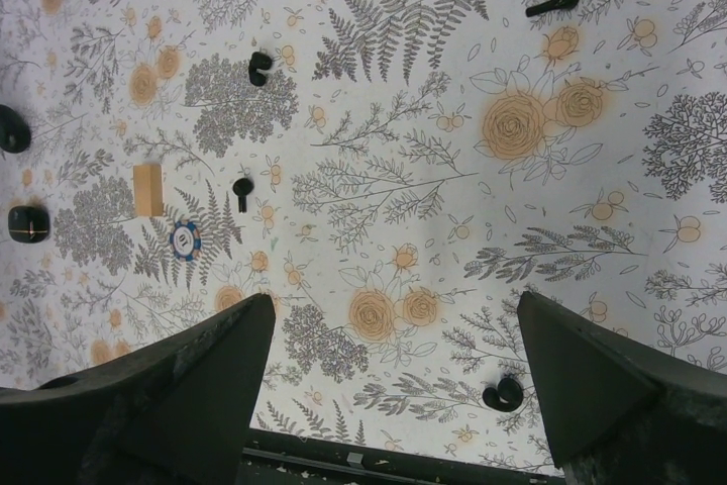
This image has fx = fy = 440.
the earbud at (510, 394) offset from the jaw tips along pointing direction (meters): 0.031
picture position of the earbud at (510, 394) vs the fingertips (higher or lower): lower
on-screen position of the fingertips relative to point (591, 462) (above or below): above
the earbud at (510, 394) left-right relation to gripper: right
